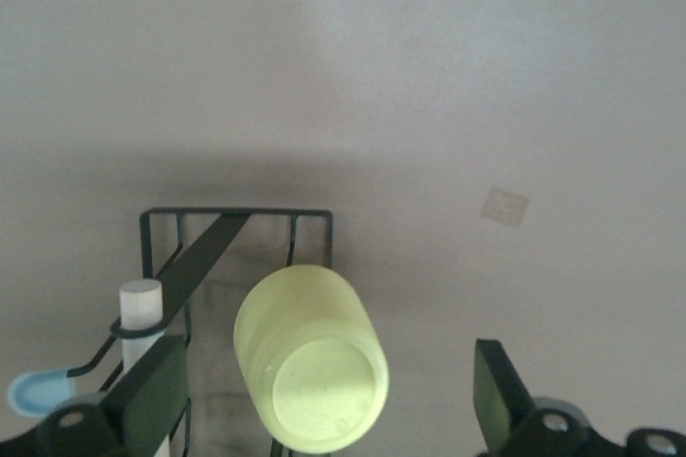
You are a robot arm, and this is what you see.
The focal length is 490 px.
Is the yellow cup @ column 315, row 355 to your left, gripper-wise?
yes
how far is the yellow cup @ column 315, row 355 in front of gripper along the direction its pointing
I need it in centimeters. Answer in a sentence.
The fingertips would draw even with the yellow cup @ column 315, row 355 after a forward move of 3.6 centimeters.
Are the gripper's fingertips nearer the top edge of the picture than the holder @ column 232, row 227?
No.
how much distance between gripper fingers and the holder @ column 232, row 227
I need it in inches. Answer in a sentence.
Distance from the claw tips to the holder @ column 232, row 227 is estimated at 6.3 inches.
